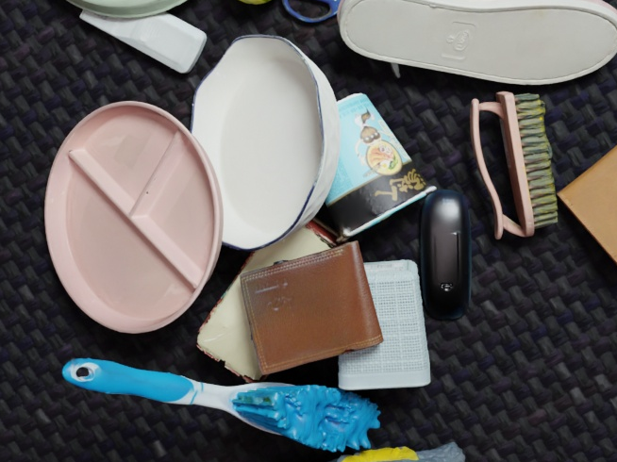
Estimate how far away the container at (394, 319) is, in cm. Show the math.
Opposite edges: (384, 261), (384, 389)
True span across the view: about 12.8 cm
Apparent span = 389 - 261 = 128 px
Focal length: about 870 px
Distance = focal length * true span / apparent span = 870 * 12.8 / 128 = 87.0 cm
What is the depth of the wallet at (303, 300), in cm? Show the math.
Opposite edges: (248, 324), (371, 292)
True span across the view: about 12.0 cm
Apparent span = sqrt((371 - 248)^2 + (324 - 292)^2) = 127 px
Distance = focal length * true span / apparent span = 870 * 12.0 / 127 = 82.2 cm
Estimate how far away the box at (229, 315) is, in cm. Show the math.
Opposite edges: (317, 222), (232, 373)
True span across the view: about 17.6 cm
Apparent span = sqrt((317 - 232)^2 + (373 - 222)^2) = 173 px
Distance = focal length * true span / apparent span = 870 * 17.6 / 173 = 88.5 cm
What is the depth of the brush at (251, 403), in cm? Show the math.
Opposite edges: (70, 359), (379, 427)
True span across the view: about 29.6 cm
Apparent span = sqrt((379 - 70)^2 + (427 - 359)^2) = 316 px
Distance = focal length * true span / apparent span = 870 * 29.6 / 316 = 81.5 cm
